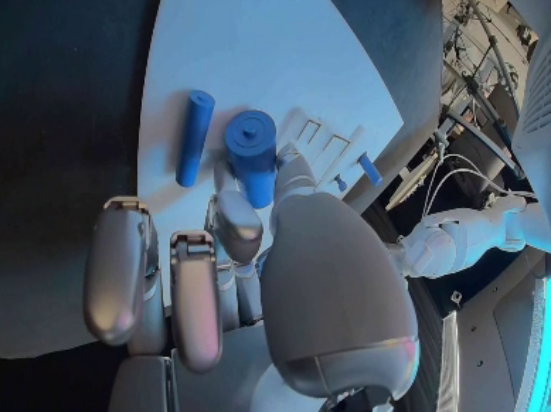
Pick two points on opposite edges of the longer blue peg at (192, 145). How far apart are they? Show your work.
True span ≈ 5.2 cm
Edge pixels: (185, 187), (203, 91)
Span in pixels = √((203 − 185)² + (187 − 91)²) = 98 px
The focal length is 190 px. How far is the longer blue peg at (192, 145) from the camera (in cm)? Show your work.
Distance from the camera = focal length × true span ÷ span in pixels = 190 × 5.2 ÷ 98 = 10.1 cm
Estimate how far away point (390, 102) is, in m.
0.21
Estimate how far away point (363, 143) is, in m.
0.24
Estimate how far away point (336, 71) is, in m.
0.13
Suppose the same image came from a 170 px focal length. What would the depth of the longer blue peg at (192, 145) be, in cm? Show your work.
Distance from the camera = focal length × true span ÷ span in pixels = 170 × 5.2 ÷ 98 = 9.0 cm
